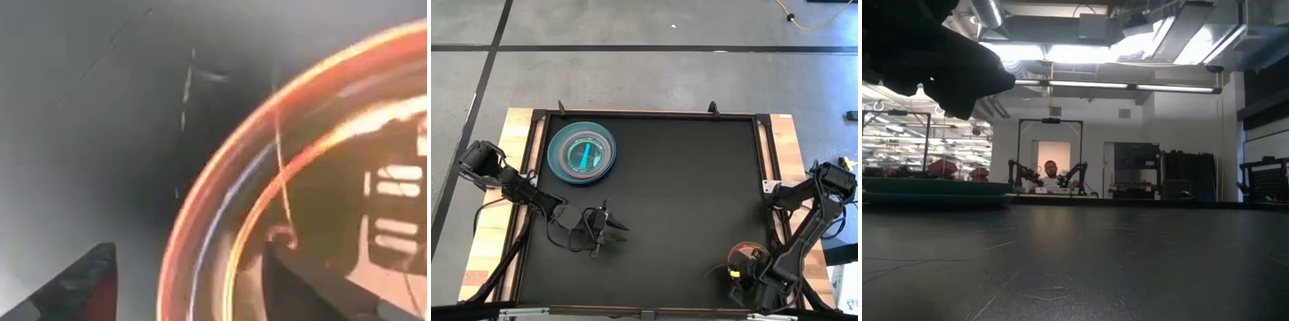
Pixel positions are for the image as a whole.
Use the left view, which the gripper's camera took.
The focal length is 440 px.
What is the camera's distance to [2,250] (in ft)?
0.443

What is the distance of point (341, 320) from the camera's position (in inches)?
2.88

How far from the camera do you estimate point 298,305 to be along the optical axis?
0.292ft

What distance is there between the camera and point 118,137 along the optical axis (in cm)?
12.6

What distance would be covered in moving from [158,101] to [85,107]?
22mm

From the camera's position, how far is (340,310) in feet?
0.243

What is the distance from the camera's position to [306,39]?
0.118 metres

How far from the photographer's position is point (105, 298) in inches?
3.18

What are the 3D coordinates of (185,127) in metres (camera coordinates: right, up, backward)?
(-0.008, 0.009, -0.124)

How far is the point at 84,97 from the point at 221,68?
40 mm

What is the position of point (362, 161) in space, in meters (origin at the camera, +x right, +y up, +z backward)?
(0.037, 0.000, -0.118)

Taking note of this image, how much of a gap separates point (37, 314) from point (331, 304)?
4.9 centimetres

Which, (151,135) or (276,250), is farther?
(151,135)

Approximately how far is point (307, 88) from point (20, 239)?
98 millimetres

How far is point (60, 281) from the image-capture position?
7.5 cm

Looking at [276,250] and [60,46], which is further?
[60,46]
